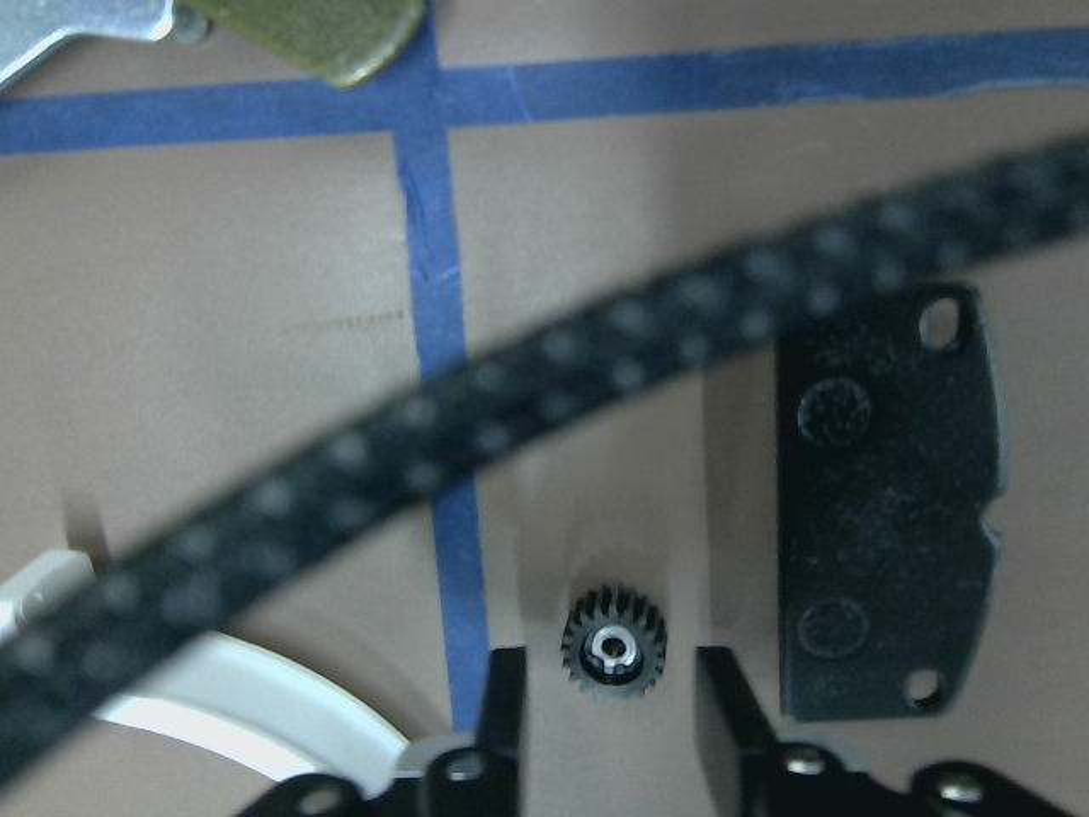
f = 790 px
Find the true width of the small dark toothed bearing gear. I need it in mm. 21 millimeters
